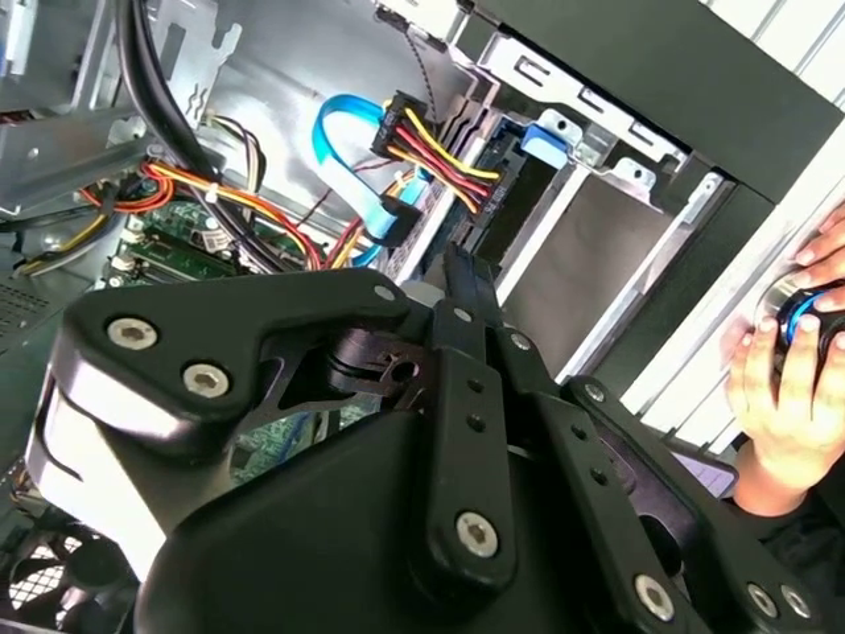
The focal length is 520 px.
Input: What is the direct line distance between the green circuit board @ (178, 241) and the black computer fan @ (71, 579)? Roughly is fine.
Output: 9 inches
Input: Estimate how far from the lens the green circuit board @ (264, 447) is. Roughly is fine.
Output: 16 inches
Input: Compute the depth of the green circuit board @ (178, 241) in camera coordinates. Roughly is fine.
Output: 13 inches
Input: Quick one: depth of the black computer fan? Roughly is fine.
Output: 12 inches
